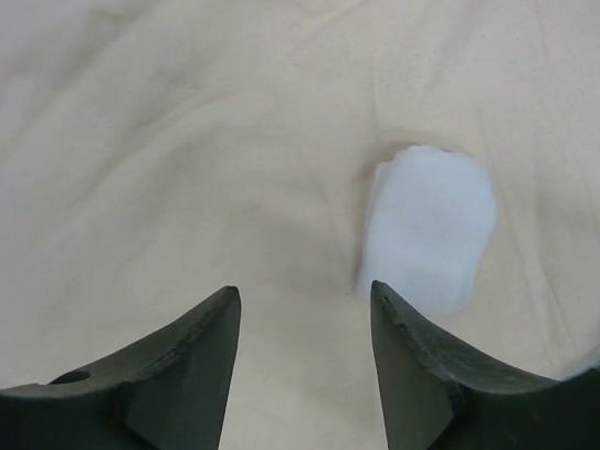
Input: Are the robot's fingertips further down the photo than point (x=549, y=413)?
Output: No.
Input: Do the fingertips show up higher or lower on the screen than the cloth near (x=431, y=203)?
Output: In the camera image, the fingertips appear lower than the cloth near (x=431, y=203).
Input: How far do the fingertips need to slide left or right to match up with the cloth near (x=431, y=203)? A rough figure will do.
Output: 6 cm to the right, roughly.
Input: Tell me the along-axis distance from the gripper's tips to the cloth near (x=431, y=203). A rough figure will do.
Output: About 6 cm along the axis.
